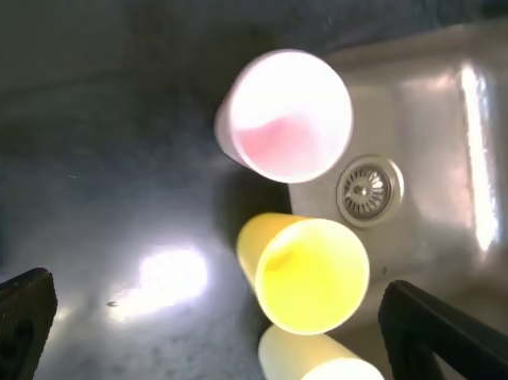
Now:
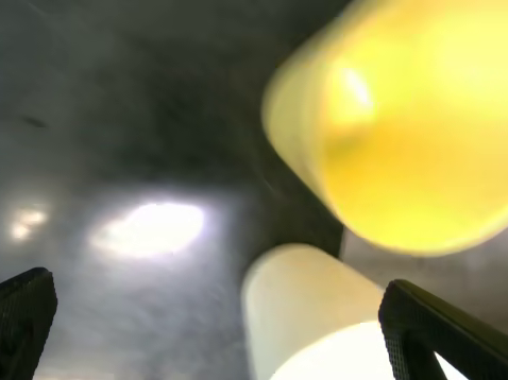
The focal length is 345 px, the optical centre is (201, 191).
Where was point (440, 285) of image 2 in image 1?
[367, 310]
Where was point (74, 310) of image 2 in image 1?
out of view
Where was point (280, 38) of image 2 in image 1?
[223, 214]
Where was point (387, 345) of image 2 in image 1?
on the gripper
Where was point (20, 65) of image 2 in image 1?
[87, 279]
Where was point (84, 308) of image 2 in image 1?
out of view
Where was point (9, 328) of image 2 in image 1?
on the gripper
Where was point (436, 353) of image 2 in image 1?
on the gripper
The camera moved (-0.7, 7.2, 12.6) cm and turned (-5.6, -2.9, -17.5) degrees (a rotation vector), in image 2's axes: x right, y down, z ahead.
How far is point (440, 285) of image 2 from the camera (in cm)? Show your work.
Same point in image 1: (367, 310)
Lens distortion: small
With the camera's turn undone = (367, 310) rotated by (5.6, 2.9, 17.5) degrees = (344, 322)
Parallax in x = 344 - 440 = -96 px
Pixels from centre = 344 - 201 = 143 px
Depth = (focal length * move right - pixels from centre * move ahead) / parallax = (345 * (-0.7) - 143 * 12.6) / (-96) = (-241.5 - 1801.8) / (-96) = -2043.3 / (-96) = 21.3 cm
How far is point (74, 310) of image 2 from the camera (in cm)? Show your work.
Same point in image 1: out of view, so can't triangulate
Estimated depth ≈ 18.4 cm
